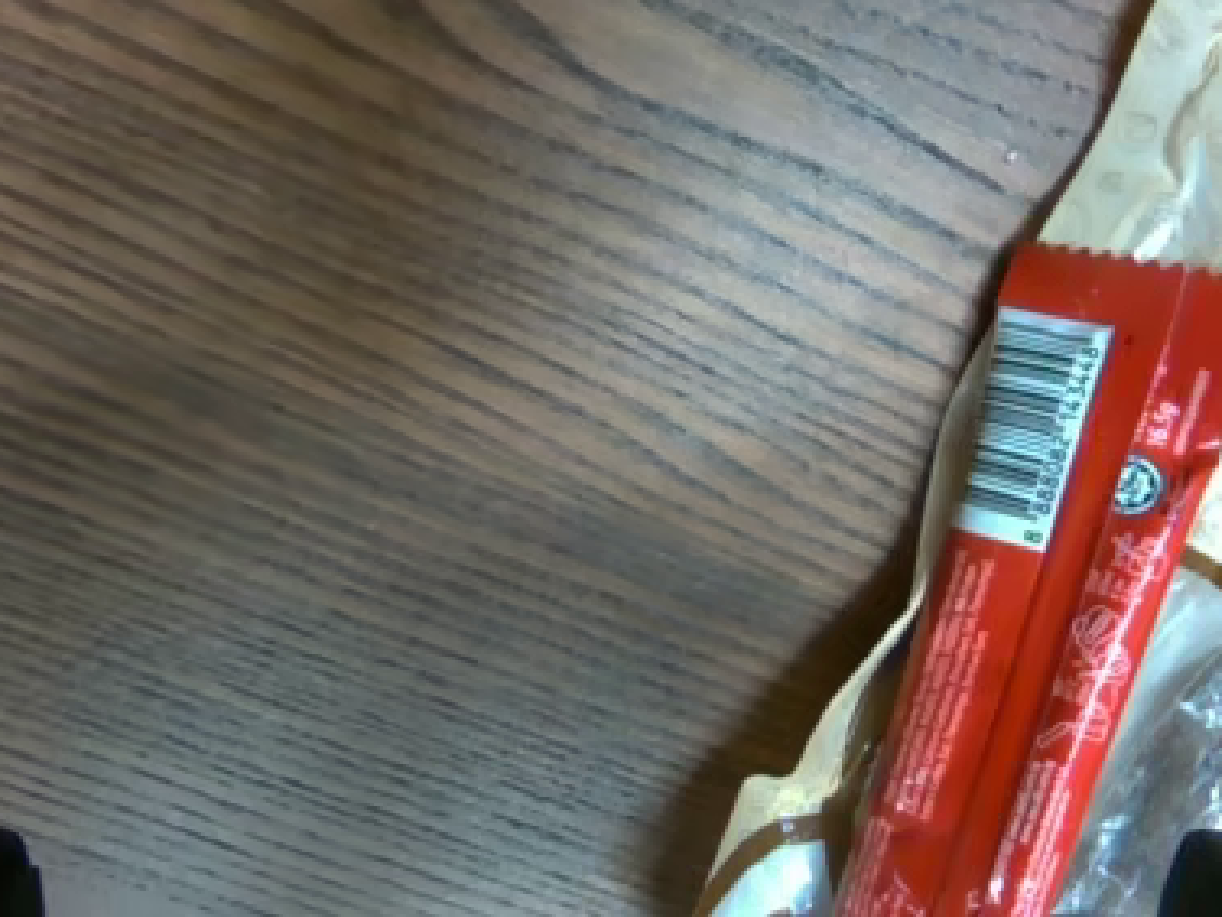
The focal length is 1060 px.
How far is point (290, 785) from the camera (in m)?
0.173
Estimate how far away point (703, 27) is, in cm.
14.7
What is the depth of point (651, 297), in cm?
15.6
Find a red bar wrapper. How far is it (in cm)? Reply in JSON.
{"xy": [1096, 443], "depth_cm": 14.4}
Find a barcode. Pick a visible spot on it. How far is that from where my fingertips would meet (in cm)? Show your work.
Where the fingertips would meet: at (575, 890), depth: about 9.5 cm
Barcode: at (1048, 349), depth: about 14.9 cm
Ahead = object depth - fingertip depth = 14.9 - 9.5 = 5.4 cm
Right of the fingertips: about 6.6 cm
Down from the fingertips: about -5.7 cm
Distance = sqrt(ahead^2 + right^2 + down^2) = sqrt(5.4^2 + 6.6^2 + (-5.7)^2) = 10.3 cm
